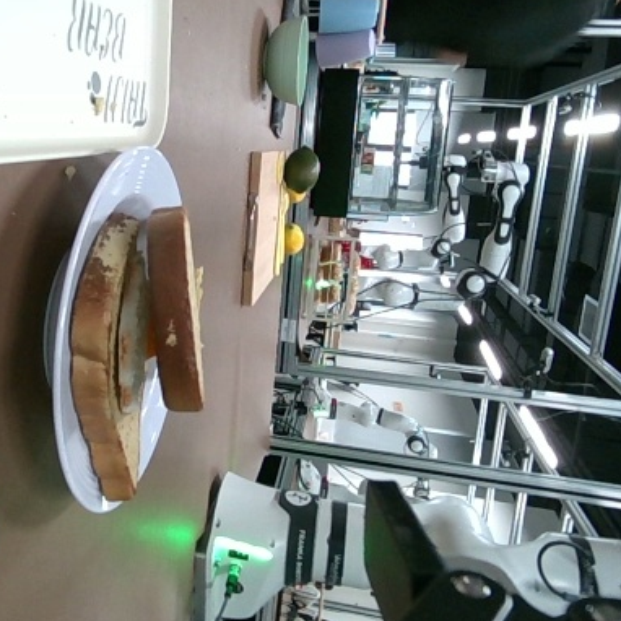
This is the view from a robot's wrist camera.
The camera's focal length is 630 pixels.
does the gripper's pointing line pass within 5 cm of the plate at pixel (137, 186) No
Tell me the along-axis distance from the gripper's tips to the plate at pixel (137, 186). 224 mm in the pointing direction.
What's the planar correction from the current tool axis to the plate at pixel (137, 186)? Go 40 mm left and 96 mm up.
